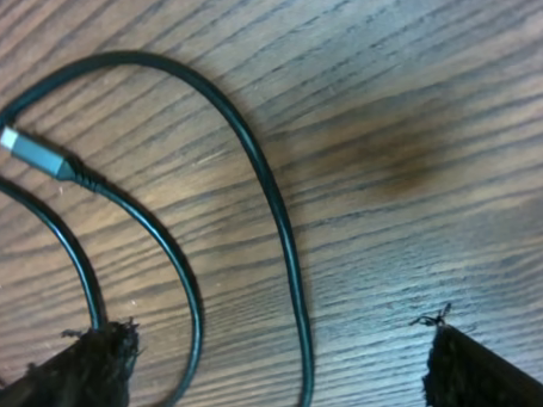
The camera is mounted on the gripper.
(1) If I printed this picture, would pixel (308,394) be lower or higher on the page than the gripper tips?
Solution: Lower
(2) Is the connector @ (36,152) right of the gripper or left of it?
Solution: Left
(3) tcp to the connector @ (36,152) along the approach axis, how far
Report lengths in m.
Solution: 0.073 m
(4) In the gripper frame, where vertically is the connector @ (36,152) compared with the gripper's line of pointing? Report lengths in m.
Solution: Up: 0.026 m
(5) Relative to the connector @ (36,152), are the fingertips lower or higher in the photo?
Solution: Lower
